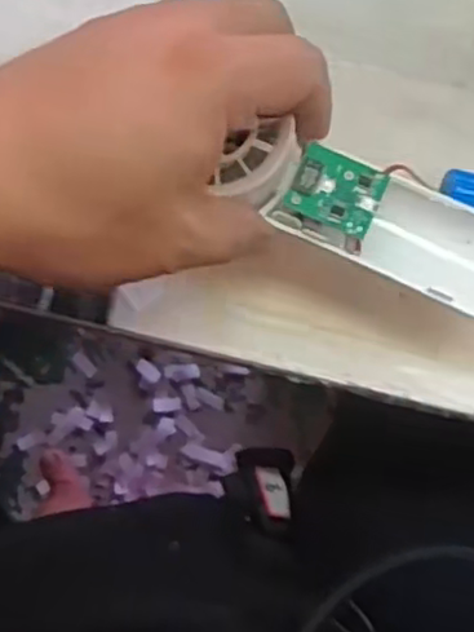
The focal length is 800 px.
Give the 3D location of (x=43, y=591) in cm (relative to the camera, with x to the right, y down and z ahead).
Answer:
(-9.4, 13.1, 42.8)

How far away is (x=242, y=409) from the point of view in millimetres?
1038

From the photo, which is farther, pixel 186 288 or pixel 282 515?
pixel 282 515

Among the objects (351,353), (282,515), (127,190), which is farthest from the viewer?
(282,515)

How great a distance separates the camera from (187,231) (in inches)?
10.10

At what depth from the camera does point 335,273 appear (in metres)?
0.346

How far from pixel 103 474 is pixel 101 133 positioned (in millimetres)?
862

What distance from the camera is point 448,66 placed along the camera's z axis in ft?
1.177

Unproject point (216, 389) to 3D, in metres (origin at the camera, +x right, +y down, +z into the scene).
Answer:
(-0.026, 0.088, 1.056)

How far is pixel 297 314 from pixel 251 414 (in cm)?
69.6

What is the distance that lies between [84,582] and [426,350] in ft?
0.676

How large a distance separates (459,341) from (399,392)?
3.3cm

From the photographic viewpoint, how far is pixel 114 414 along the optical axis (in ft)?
3.437

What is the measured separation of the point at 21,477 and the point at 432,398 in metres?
0.794

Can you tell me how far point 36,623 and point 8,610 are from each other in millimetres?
18

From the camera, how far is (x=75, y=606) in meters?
0.419

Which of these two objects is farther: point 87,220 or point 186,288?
point 186,288

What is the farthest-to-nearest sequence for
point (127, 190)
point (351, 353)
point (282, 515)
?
1. point (282, 515)
2. point (351, 353)
3. point (127, 190)

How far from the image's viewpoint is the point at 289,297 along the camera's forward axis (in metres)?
0.348

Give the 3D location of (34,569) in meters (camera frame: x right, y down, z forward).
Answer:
(-0.101, 0.123, 0.435)

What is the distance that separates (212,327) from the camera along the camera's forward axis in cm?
34.6

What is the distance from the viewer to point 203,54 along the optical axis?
0.784ft
